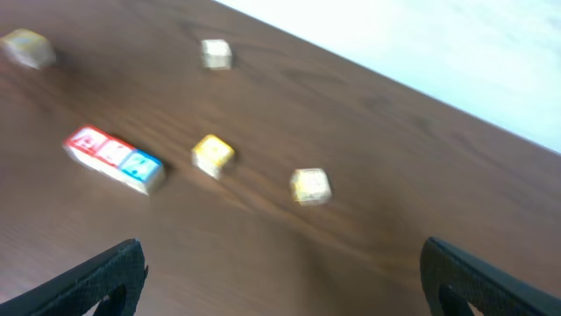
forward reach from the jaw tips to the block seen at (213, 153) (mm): 221
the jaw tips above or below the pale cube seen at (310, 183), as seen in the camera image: below
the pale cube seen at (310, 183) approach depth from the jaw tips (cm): 21
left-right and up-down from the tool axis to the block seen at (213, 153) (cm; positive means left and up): (7, -6)
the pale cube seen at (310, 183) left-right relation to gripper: right
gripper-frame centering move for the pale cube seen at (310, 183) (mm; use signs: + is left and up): (-36, -92)
